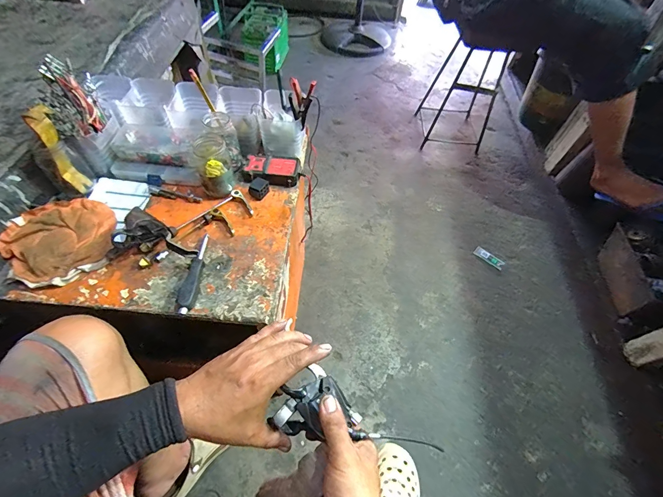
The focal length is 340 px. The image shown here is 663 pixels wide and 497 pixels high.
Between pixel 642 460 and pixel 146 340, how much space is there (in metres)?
1.203

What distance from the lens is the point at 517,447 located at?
0.863m

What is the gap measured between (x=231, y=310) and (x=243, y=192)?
0.252 metres

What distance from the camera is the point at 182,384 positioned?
376 mm

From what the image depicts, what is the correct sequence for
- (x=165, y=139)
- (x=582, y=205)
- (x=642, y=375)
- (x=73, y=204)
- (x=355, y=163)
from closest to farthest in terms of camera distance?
(x=73, y=204)
(x=165, y=139)
(x=642, y=375)
(x=582, y=205)
(x=355, y=163)

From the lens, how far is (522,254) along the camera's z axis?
1213 mm

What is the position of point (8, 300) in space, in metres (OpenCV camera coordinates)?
(-0.487, 0.078, 0.509)

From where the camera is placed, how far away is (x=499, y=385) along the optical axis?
0.943m

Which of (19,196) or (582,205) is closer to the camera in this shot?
(19,196)

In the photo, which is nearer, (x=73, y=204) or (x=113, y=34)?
(x=73, y=204)

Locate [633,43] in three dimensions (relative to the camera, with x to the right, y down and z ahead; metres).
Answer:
(0.740, -0.503, 0.836)

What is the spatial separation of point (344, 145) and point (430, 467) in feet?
3.882

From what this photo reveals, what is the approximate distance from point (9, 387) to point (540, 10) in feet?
4.656

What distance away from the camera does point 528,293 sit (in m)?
1.118

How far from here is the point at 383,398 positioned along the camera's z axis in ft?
2.964

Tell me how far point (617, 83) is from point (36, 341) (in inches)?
52.64

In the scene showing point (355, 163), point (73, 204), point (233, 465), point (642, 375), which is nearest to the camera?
point (73, 204)

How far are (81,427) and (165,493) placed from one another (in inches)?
19.90

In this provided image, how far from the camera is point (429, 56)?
2.069 metres

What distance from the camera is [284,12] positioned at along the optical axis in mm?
1734

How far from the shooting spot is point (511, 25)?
1.048m

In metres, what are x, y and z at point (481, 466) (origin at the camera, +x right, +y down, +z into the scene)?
(0.364, 0.529, 0.834)
